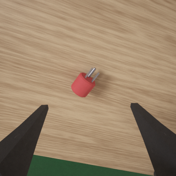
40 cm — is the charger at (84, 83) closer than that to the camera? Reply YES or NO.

YES

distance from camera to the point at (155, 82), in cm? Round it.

approx. 21 cm

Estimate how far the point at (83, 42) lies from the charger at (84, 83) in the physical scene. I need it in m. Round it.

approx. 0.06 m

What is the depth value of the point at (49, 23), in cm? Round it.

approx. 17 cm

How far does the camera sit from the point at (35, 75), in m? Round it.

approx. 0.20 m

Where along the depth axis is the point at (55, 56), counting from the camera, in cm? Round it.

approx. 19 cm

